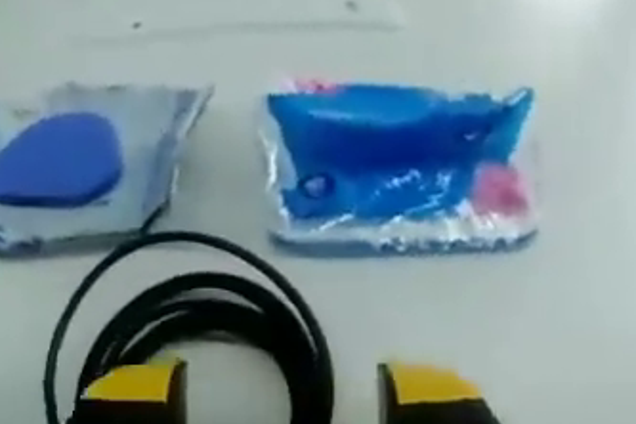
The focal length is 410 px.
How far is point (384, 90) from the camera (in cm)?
18.7
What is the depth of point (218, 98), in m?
0.256
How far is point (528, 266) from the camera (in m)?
0.161
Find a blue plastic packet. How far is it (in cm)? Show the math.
Pixel: (396, 169)
Edges: (400, 86), (400, 251)
Apparent span = 251 - 86 = 165 px
Actual span ≈ 7.7 cm
Depth = focal length * actual span / apparent span = 410 * 7.7 / 165 = 19.1 cm
